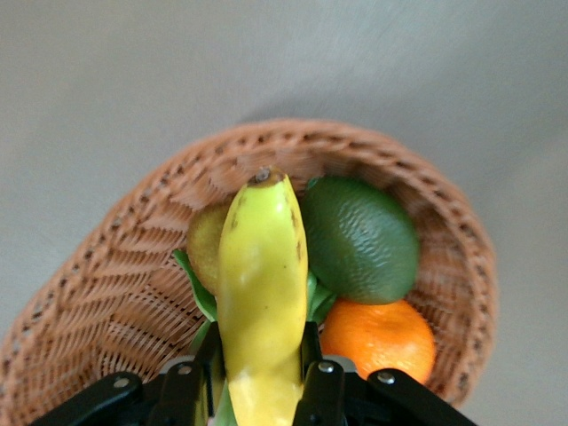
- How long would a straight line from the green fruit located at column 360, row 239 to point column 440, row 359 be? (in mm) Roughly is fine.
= 108
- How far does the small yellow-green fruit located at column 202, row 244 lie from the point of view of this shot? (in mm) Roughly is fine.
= 200
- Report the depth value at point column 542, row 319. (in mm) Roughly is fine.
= 280
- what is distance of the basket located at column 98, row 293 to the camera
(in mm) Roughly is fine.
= 219
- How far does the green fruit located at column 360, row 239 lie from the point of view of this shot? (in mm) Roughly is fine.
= 182
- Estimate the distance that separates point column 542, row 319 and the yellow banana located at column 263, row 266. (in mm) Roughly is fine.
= 277
